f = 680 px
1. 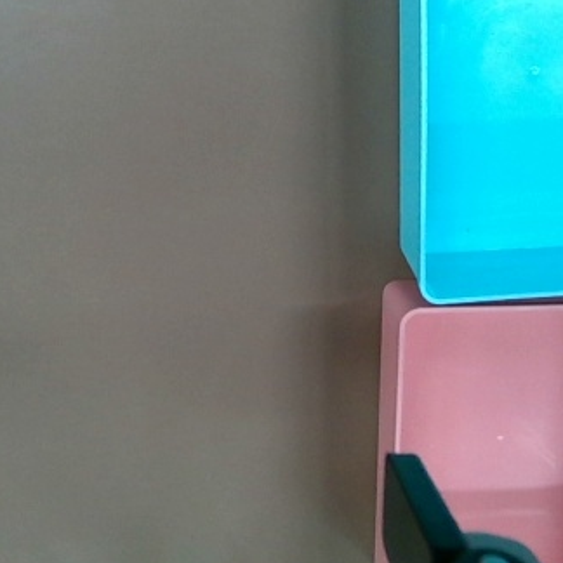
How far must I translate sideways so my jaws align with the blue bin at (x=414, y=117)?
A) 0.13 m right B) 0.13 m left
A
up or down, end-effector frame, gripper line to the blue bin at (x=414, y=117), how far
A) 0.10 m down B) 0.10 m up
B
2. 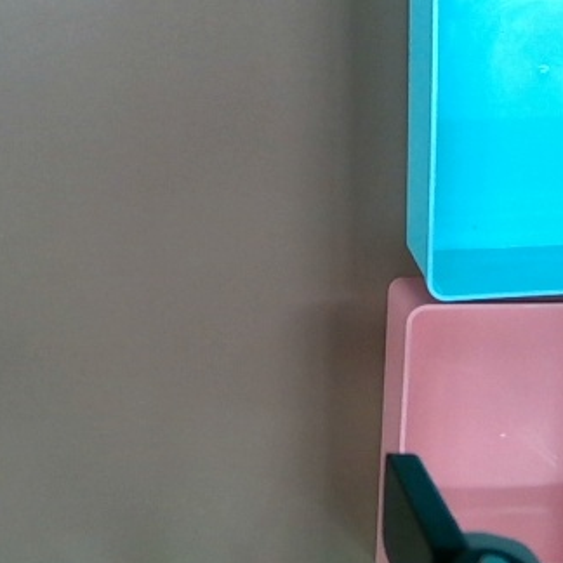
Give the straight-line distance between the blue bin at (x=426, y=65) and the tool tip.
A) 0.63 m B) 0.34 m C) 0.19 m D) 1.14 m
B
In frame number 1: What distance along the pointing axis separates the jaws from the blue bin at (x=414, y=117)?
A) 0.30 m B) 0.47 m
A
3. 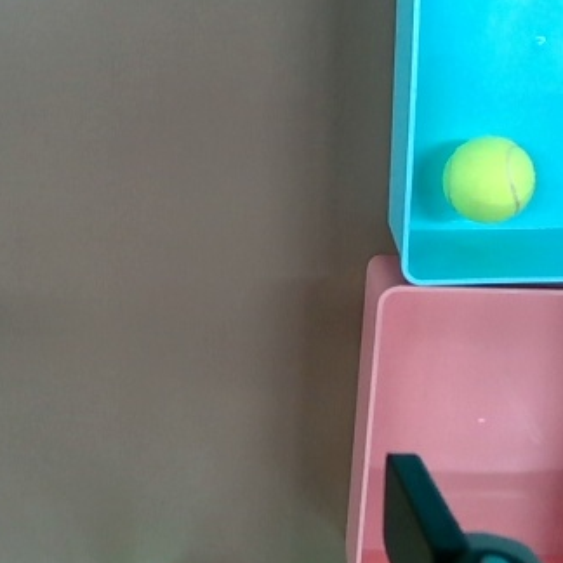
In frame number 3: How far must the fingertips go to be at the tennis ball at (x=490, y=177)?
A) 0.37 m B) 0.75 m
A
